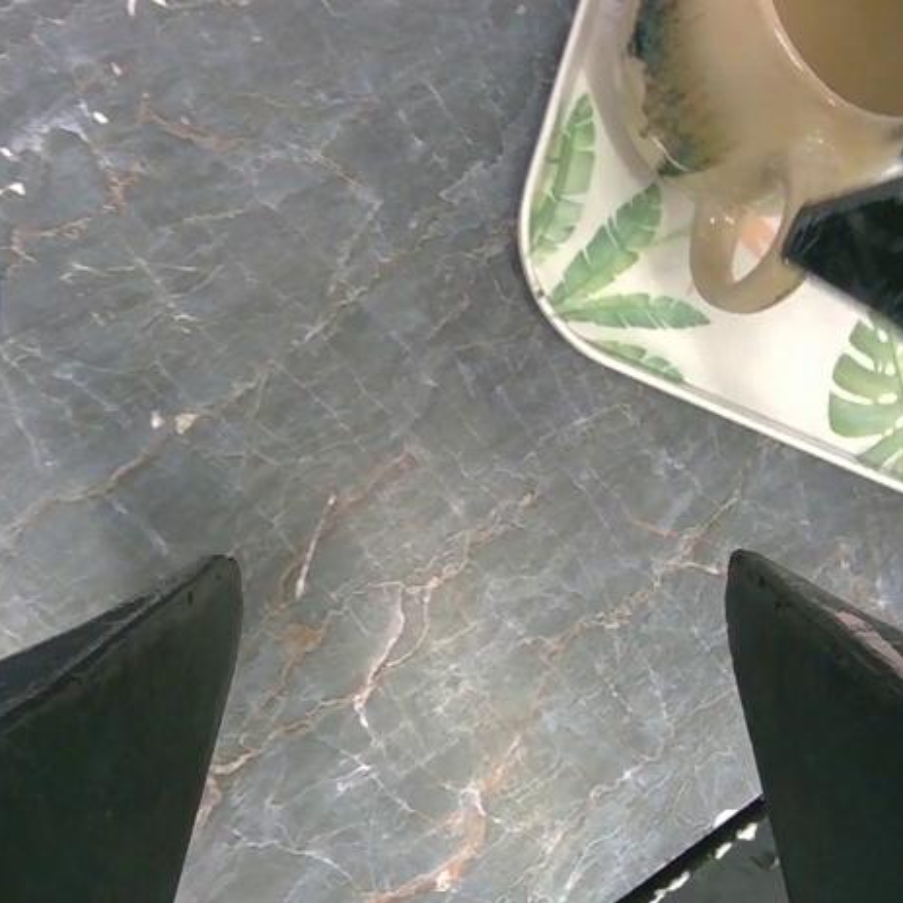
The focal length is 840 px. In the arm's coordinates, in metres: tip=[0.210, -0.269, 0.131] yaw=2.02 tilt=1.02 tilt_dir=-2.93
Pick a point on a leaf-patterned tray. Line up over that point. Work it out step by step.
Leaf-patterned tray: pixel (806, 370)
Going straight down, the gripper lands at: (343, 565)
Offset right in the picture ~ 0.179 m
Offset up in the picture ~ 0.074 m
Picture right, in the arm's axes = (cos(yaw), sin(yaw)) = (cos(2.02), sin(2.02)) = (-0.434, 0.901)
Picture up, in the arm's axes = (-sin(yaw), cos(yaw)) = (-0.901, -0.434)
Move = offset right * picture right + offset up * picture up = 0.179 * (-0.434, 0.901) + 0.074 * (-0.901, -0.434) = (-0.144, 0.129) m
New position = tip + move = (0.210, -0.269) + (-0.144, 0.129) = (0.066, -0.140) m
Length of the move = sqrt((-0.144)**2 + 0.129**2) = 0.193 m
Lined up before the move (within 0.02 m)? 0.193 >= 0.02, so no
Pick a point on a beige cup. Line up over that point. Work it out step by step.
Beige cup: pixel (777, 88)
Going straight down, the gripper lands at: (343, 565)
Offset right in the picture ~ 0.098 m
Offset up in the picture ~ 0.127 m
Picture right, in the arm's axes = (cos(yaw), sin(yaw)) = (cos(2.02), sin(2.02)) = (-0.434, 0.901)
Picture up, in the arm's axes = (-sin(yaw), cos(yaw)) = (-0.901, -0.434)
Move = offset right * picture right + offset up * picture up = 0.098 * (-0.434, 0.901) + 0.127 * (-0.901, -0.434) = (-0.157, 0.033) m
New position = tip + move = (0.210, -0.269) + (-0.157, 0.033) = (0.053, -0.236) m
Length of the move = sqrt((-0.157)**2 + 0.033**2) = 0.160 m
Lined up before the move (within 0.02 m)? 0.160 >= 0.02, so no
